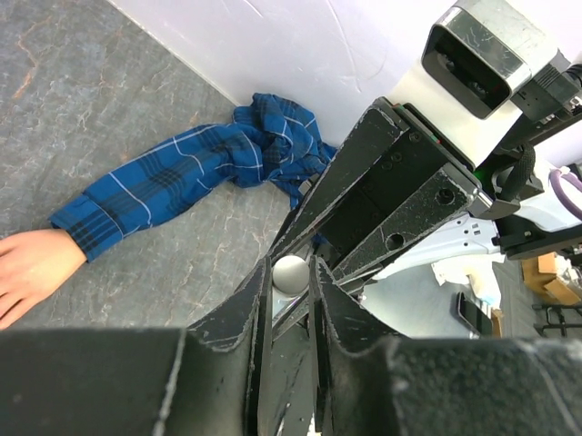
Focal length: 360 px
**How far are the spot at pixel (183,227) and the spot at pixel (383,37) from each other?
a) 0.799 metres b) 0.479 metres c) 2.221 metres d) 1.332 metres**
b) 0.479 metres

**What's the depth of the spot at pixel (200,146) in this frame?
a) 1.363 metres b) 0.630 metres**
b) 0.630 metres

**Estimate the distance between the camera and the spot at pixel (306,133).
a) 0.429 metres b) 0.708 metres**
b) 0.708 metres

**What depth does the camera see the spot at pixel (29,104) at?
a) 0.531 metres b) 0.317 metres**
a) 0.531 metres

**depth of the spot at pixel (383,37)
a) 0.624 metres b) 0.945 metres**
a) 0.624 metres

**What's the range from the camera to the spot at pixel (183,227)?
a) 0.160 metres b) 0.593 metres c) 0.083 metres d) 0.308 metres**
b) 0.593 metres

